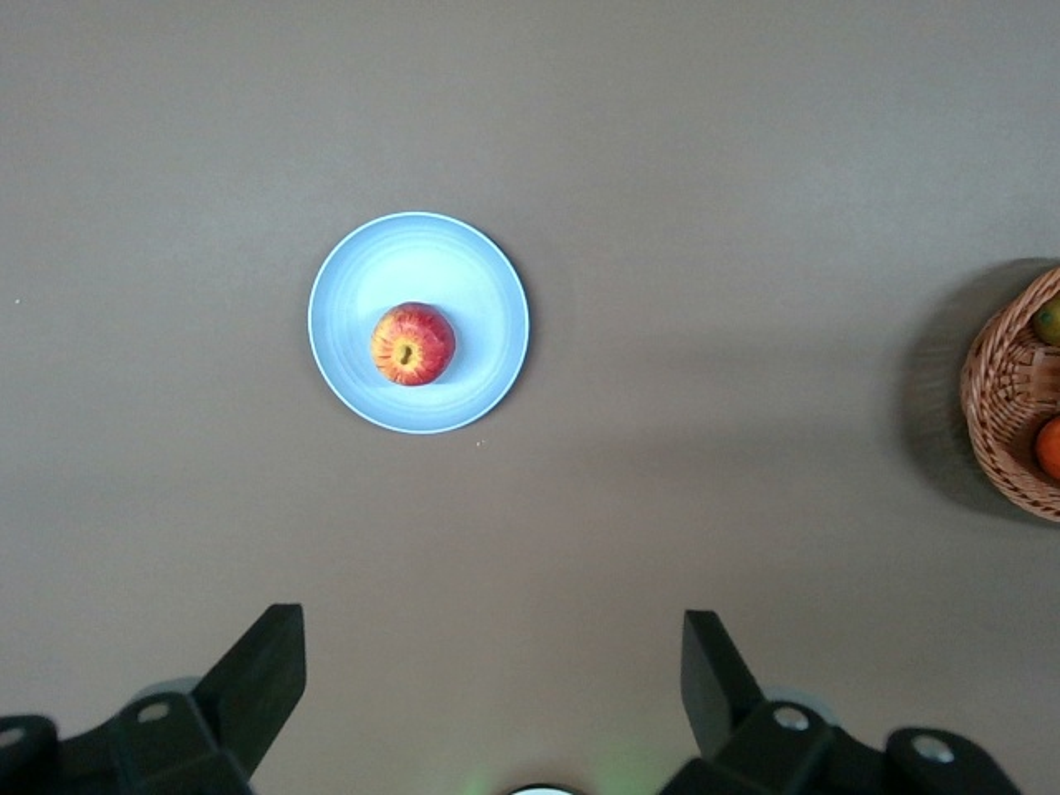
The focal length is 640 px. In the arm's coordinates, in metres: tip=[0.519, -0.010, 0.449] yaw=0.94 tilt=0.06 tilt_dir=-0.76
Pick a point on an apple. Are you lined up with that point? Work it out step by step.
Apple: pixel (414, 340)
Spot straight below the gripper: (528, 398)
Error right in the image ≈ -0.094 m
Error up in the image ≈ 0.060 m
Image right, in the arm's axes = (cos(yaw), sin(yaw)) = (cos(0.94), sin(0.94)) = (0.590, 0.808)
Image up, in the arm's axes = (-sin(yaw), cos(yaw)) = (-0.808, 0.590)
Move = error right * image right + error up * image up = -0.094 * (0.590, 0.808) + 0.060 * (-0.808, 0.590) = (-0.104, -0.041) m
New position = tip + move = (0.519, -0.010) + (-0.104, -0.041) = (0.415, -0.051) m
Distance to move = sqrt((-0.104)^2 + (-0.041)^2) = 0.112 m
Lined up (within 0.02 m)? 0.112 >= 0.02, so no
